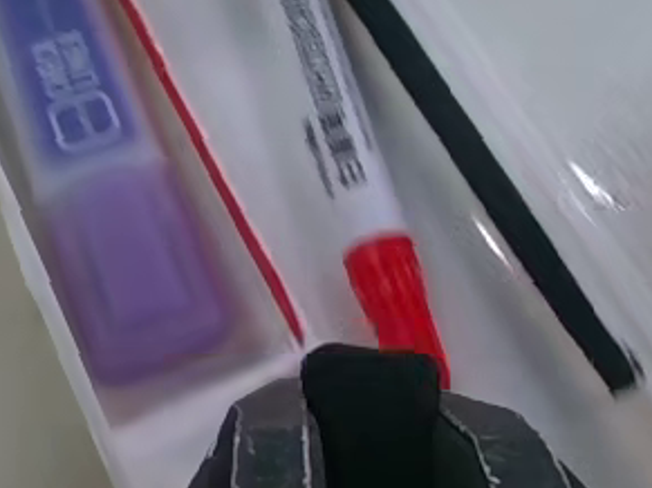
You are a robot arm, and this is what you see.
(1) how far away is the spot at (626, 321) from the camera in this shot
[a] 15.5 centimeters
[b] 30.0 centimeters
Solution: [a] 15.5 centimeters
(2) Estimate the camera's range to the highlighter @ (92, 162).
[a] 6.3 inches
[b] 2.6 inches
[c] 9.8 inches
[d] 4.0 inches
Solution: [a] 6.3 inches
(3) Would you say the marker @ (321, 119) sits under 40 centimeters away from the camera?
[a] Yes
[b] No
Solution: [a] Yes
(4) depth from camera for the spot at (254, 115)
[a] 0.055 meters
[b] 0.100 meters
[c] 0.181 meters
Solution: [c] 0.181 meters
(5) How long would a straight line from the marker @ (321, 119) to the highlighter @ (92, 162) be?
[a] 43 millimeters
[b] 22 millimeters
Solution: [a] 43 millimeters
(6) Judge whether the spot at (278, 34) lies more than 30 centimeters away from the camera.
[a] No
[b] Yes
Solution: [a] No
